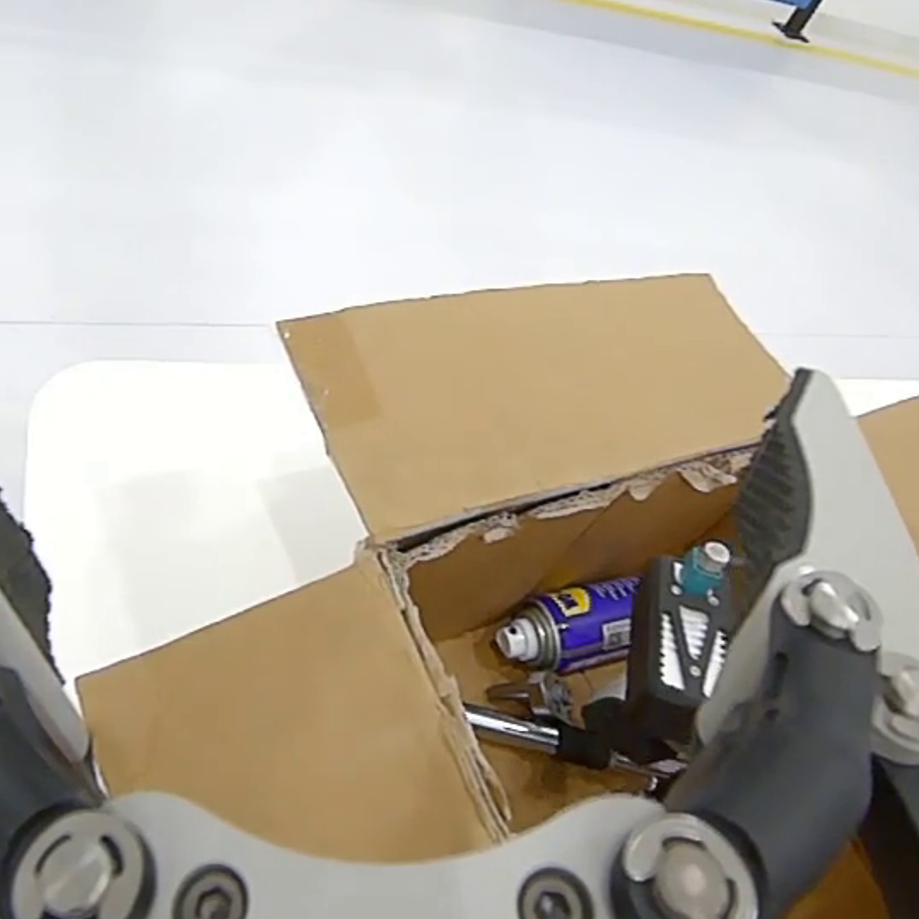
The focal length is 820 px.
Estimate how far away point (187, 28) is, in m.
2.200
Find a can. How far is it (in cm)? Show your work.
Position in the image: (581, 624)
Opposite edges: (562, 587), (576, 668)
Span in the image = sqrt((576 - 562)^2 + (668 - 587)^2) = 82 px
Physical span ≈ 4.5 cm
Depth = focal length * physical span / span in the image = 820 * 4.5 / 82 = 45.0 cm
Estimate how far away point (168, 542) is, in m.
0.477
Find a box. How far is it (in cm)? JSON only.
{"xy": [513, 443], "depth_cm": 38.6}
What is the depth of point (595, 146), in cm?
250.2
